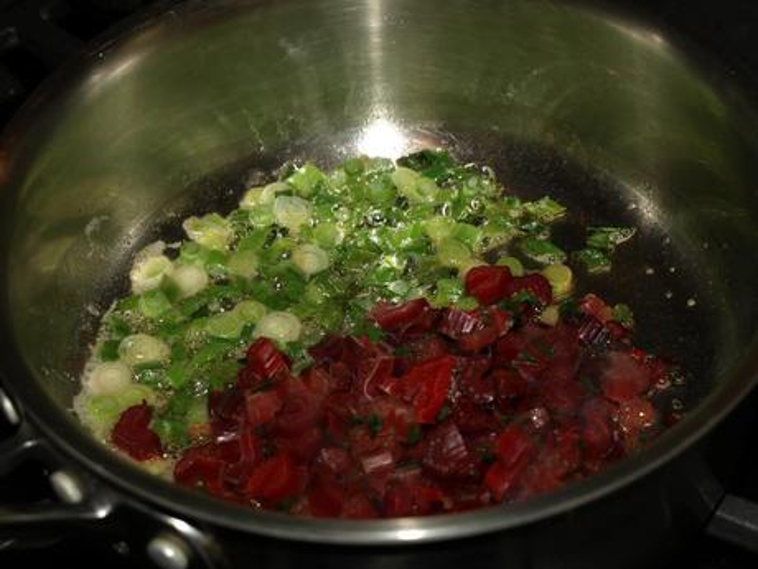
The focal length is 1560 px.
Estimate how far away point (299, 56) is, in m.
0.50
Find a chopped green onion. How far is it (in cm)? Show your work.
Location: (608, 238)
Opposite edges: (587, 239), (635, 231)
Size in pixels = √((635 − 587)² + (239 − 231)²) = 49 px
Actual size ≈ 1.5 cm
Depth = focal length × actual size / size in pixels = 1560 × 1.5 / 49 = 47.8 cm
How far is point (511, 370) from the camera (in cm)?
42.2
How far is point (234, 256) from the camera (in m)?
0.48
